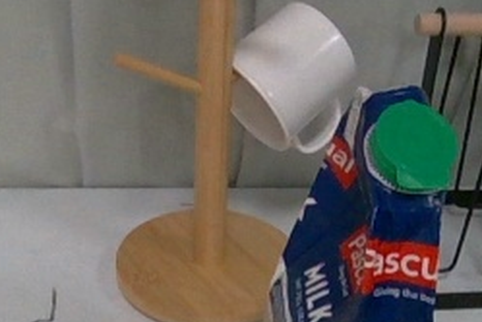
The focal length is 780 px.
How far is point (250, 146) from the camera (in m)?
0.618
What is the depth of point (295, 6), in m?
0.486
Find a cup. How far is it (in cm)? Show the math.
Location: (295, 66)
Endpoints: (267, 146), (313, 8)
Apparent size = √((313 - 267)² + (146 - 8)²) = 145 px
Actual size ≈ 9.0 cm
Distance = focal length × actual size / apparent size = 780 × 9.0 / 145 = 48.4 cm
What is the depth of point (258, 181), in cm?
64.0
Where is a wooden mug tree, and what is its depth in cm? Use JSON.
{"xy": [196, 266], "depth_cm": 52.8}
